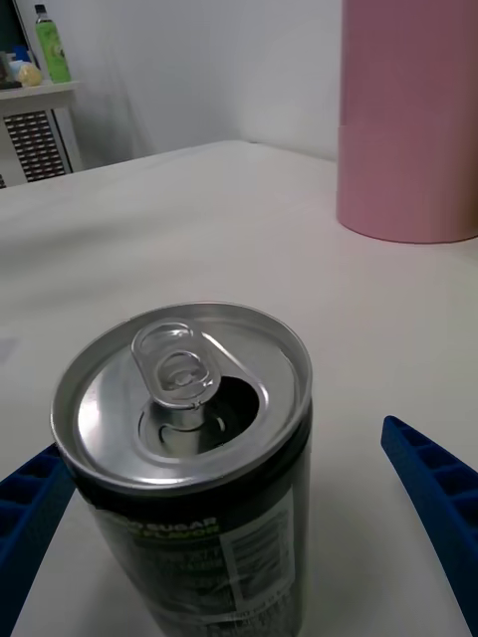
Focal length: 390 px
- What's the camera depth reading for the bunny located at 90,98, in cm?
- This photo doesn't show any bunny.
- Point to a can, then give the depth in cm.
- 189,448, 6.9 cm
